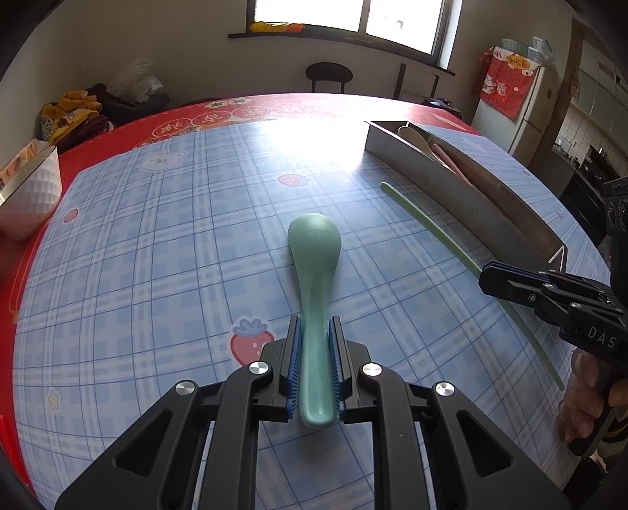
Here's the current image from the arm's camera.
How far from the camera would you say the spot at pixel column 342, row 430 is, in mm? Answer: 98 millimetres
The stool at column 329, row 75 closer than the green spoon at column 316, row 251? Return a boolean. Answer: false
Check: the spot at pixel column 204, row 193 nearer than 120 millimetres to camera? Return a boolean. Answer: false
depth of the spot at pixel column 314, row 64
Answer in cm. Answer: 93.0 centimetres
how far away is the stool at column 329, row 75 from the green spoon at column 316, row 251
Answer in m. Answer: 1.258 metres
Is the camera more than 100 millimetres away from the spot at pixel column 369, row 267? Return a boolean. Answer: true
